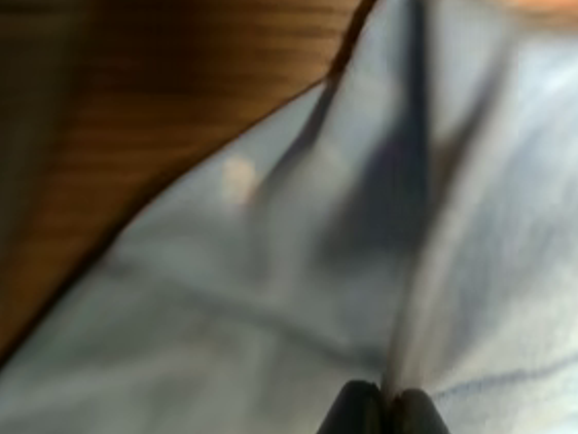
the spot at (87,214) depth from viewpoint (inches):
5.3
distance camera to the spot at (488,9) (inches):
4.7
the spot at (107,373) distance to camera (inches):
5.7
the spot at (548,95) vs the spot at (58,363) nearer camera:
spot at (548,95)
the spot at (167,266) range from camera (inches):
5.4
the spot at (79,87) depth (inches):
5.0
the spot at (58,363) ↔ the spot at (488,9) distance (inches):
4.3
